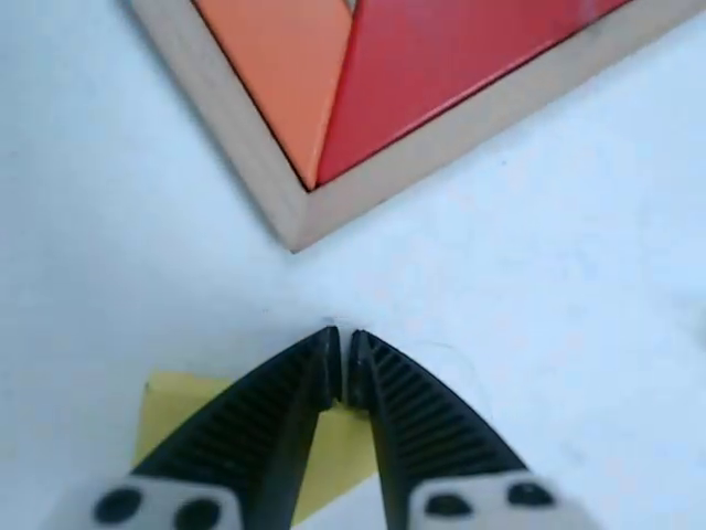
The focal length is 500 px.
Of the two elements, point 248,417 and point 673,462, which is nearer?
point 248,417

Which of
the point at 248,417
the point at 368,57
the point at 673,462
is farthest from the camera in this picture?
the point at 673,462

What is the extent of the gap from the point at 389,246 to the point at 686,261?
0.10m

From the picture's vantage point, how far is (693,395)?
172mm

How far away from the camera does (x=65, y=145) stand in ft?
0.47

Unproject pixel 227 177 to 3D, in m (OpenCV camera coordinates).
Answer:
(-0.035, -0.024, 0.147)

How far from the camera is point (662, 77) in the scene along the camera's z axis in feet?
0.49

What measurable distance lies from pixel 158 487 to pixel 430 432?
48 mm

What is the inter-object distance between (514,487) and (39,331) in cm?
14.1

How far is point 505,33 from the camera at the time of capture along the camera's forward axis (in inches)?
5.54

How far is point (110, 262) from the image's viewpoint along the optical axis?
14.9cm

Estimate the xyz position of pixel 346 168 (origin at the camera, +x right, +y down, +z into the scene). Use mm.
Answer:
(0, -26, 144)

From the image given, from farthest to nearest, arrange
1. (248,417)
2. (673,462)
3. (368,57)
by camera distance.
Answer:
(673,462) > (368,57) > (248,417)

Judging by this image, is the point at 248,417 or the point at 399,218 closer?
the point at 248,417

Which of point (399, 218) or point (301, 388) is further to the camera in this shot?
point (399, 218)

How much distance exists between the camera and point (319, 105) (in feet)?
0.46

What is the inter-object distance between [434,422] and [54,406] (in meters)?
0.12

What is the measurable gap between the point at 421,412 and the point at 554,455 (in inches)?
3.91

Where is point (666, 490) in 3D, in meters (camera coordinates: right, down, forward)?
(0.115, 0.084, 0.180)

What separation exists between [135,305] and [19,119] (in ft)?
0.20

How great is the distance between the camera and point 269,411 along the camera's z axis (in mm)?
99

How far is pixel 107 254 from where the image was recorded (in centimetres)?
14.9

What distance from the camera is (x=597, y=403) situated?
0.17 meters
